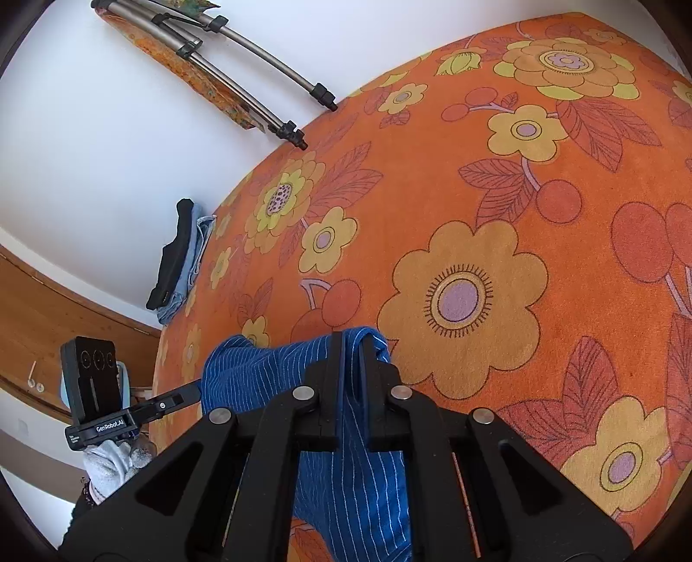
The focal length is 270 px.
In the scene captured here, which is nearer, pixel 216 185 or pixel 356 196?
pixel 356 196

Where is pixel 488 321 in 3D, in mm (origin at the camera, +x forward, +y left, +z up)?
(125, -74, -25)

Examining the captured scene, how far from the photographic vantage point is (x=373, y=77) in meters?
0.34

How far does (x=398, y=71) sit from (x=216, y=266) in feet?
1.43

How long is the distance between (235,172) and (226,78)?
0.895ft

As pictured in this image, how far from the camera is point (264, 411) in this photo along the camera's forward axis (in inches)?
2.70

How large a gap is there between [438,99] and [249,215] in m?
0.33

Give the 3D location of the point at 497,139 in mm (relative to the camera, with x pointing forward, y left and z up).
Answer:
(163, -115, 103)

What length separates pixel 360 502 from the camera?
0.09 m

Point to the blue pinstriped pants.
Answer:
[260, 372]

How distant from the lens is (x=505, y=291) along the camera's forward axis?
0.12 m

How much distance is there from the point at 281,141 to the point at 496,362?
500 mm

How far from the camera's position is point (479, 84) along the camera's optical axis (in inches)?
7.74

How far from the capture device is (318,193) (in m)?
0.29

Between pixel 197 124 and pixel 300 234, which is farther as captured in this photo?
pixel 197 124

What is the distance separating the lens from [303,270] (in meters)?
0.24

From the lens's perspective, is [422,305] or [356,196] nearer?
[422,305]

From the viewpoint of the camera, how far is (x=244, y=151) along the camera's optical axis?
0.47 m
